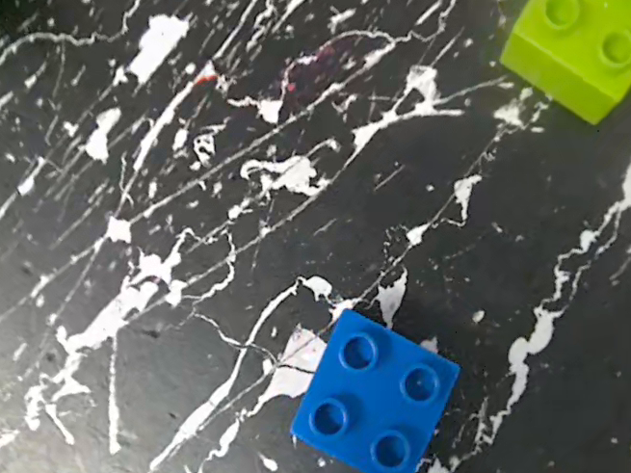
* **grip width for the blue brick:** 32 mm
